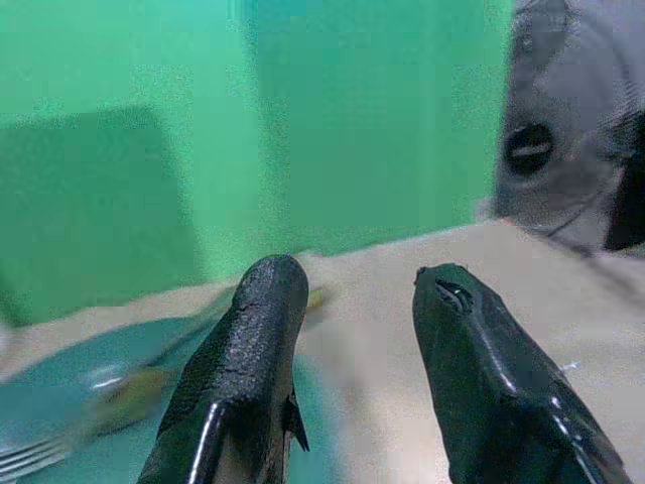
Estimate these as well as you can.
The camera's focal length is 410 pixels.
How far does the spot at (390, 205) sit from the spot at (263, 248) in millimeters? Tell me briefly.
Somewhere around 138 millimeters.
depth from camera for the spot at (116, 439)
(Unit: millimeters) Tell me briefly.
Estimated at 252 millimeters.
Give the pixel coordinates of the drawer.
I can't find the drawer in this picture.
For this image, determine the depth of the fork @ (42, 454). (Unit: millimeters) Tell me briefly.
Roughly 242 millimeters.
